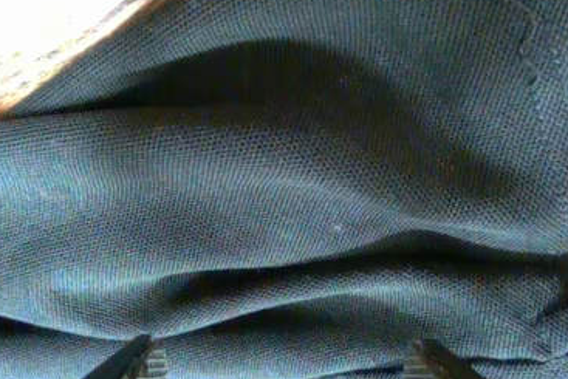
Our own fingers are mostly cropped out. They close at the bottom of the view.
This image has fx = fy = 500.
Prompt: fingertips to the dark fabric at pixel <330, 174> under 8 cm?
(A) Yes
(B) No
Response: (A) Yes

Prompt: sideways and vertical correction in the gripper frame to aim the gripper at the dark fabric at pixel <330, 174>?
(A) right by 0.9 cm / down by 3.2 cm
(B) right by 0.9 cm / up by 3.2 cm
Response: (B) right by 0.9 cm / up by 3.2 cm

